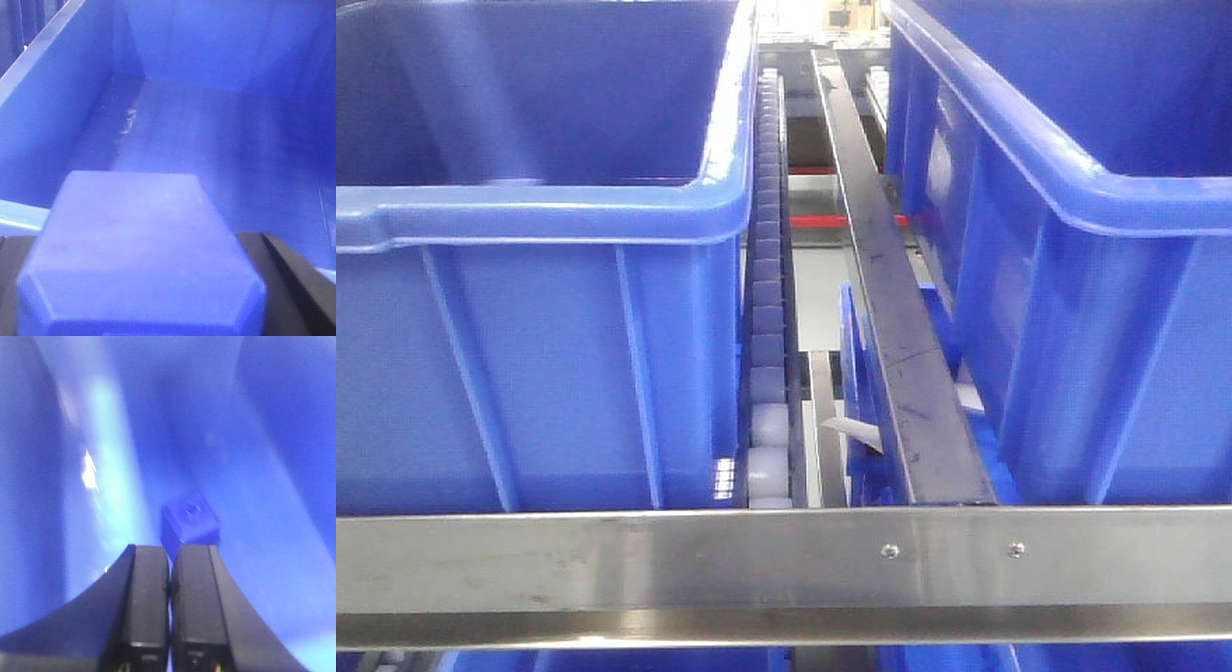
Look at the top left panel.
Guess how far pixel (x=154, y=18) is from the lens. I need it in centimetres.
Pixel (x=154, y=18) sits about 61.2 centimetres away.
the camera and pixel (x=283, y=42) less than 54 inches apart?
Yep.
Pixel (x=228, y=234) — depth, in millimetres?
About 87 millimetres.
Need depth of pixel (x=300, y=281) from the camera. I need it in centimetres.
Pixel (x=300, y=281) sits about 9.0 centimetres away.
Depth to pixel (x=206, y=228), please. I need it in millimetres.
90 millimetres.
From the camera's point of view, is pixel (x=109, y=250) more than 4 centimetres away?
Yep.
